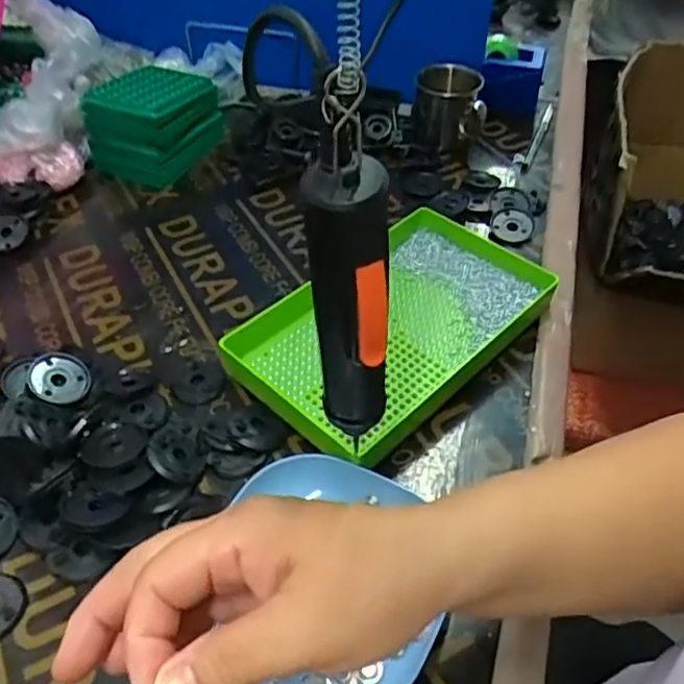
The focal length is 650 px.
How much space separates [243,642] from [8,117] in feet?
1.959

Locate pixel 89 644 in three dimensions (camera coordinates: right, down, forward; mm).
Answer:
(-99, 119, 254)

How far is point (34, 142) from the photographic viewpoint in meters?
0.653

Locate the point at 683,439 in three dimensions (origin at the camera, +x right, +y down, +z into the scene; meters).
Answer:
(0.178, 0.051, 0.338)

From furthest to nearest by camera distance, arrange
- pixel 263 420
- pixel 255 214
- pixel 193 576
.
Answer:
pixel 255 214
pixel 263 420
pixel 193 576

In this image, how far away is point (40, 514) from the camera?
0.418 meters

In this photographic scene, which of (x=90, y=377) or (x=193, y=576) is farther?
(x=90, y=377)

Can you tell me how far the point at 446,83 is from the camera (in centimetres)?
75.7

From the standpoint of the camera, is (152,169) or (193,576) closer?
(193,576)

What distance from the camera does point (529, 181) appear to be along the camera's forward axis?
693 millimetres

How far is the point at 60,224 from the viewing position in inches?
25.81

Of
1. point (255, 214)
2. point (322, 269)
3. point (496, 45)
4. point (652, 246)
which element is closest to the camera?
point (322, 269)

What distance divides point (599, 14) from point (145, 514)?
43.31 inches

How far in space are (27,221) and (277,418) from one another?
13.46 inches

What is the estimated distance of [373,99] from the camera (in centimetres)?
73.4

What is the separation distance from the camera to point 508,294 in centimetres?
54.7

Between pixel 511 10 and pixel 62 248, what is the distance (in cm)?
73.3

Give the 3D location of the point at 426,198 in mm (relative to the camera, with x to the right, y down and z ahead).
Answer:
(89, -149, 676)

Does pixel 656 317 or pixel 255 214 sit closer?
pixel 255 214

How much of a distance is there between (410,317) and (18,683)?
0.363 meters

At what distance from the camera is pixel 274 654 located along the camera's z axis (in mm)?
222

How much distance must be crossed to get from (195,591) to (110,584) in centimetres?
4.5

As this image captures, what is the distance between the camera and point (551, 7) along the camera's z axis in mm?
1107
